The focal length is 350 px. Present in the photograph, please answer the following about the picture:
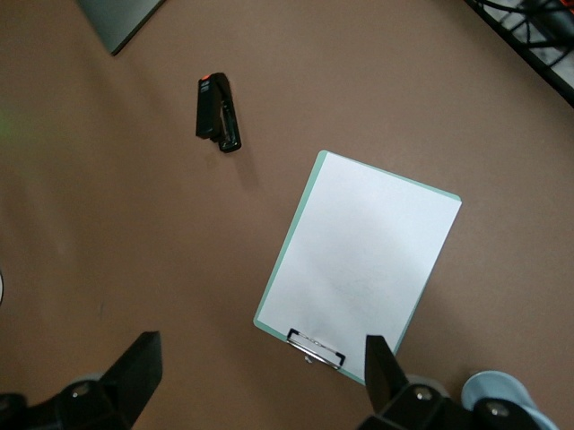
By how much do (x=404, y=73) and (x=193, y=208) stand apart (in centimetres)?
41.7

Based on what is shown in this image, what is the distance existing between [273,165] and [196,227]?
0.596 ft

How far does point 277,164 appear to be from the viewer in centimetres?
58.1

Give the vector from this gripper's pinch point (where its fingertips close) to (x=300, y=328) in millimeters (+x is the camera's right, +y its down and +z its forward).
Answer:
(29, 118, 386)

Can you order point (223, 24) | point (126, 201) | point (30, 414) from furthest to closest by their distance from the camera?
point (126, 201) > point (223, 24) > point (30, 414)

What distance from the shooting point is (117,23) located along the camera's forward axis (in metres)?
0.700

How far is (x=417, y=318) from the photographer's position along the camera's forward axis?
0.498 m

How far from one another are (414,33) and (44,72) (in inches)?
31.06

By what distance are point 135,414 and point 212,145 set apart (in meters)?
0.546

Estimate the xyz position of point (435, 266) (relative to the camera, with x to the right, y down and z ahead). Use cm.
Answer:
(20.9, 7.1, 49.4)

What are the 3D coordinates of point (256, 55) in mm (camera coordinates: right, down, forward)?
(-56, -283, 605)

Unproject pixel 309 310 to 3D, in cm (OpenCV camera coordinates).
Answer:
(3.3, 14.8, 54.7)

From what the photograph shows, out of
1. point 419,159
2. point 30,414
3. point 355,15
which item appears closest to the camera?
point 30,414

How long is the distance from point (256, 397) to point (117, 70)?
68.5 centimetres

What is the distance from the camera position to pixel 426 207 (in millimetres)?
500

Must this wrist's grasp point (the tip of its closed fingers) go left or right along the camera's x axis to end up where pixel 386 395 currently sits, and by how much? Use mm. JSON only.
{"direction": "right", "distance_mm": 44}

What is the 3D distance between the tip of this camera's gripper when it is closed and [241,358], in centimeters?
46.2

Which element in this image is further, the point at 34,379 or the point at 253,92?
the point at 34,379

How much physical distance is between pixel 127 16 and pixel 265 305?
0.631 metres

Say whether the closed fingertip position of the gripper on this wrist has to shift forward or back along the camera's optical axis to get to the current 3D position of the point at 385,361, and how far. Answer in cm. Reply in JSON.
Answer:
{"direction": "back", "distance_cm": 4.0}

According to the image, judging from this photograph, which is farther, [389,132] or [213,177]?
[213,177]

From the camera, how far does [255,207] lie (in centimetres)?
59.0

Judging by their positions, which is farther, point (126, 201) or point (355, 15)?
point (126, 201)

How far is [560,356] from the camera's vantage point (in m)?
0.440

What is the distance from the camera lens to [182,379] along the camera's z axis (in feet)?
2.031

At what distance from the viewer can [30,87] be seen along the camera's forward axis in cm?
79.0

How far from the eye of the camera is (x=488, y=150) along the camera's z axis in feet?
1.574
